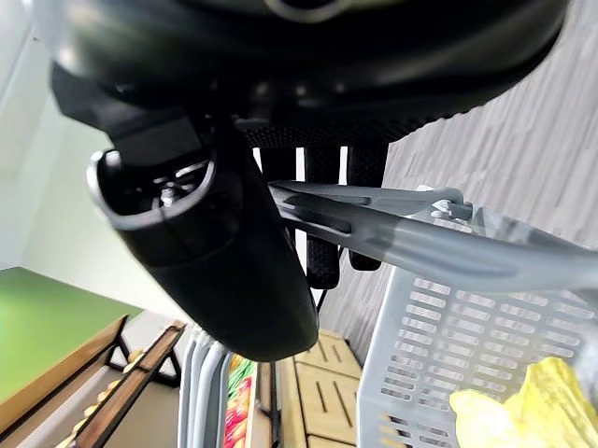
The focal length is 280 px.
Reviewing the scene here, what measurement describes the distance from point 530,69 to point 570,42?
1.42 meters

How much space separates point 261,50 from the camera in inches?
1.90

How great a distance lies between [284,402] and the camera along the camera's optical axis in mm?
966

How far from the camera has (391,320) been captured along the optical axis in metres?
0.28

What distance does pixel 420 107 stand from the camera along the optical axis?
0.217 ft

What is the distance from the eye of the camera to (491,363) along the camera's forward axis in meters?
0.26

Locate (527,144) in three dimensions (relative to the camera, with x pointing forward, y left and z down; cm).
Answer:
(101.5, -82.1, -31.4)

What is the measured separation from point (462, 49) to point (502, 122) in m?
1.45

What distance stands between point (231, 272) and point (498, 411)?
290 mm

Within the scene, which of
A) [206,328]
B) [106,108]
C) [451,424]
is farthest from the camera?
[451,424]

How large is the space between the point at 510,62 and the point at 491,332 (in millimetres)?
269

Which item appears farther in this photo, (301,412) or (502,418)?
(301,412)

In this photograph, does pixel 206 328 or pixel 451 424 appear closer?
pixel 206 328

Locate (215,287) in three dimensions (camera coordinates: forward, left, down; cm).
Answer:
(6.4, 1.9, 1.3)

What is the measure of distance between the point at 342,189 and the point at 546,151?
45.83 inches

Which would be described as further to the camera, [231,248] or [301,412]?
[301,412]

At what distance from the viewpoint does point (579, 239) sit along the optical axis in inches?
29.31

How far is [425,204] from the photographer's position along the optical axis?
13.3 centimetres

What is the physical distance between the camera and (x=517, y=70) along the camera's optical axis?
0.06 m

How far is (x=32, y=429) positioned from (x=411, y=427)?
142.7 centimetres

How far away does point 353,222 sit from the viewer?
0.293 ft

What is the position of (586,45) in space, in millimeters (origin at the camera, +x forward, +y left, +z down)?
(900, -942, -610)

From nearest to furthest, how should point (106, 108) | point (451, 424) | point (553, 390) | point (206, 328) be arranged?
point (106, 108), point (206, 328), point (553, 390), point (451, 424)
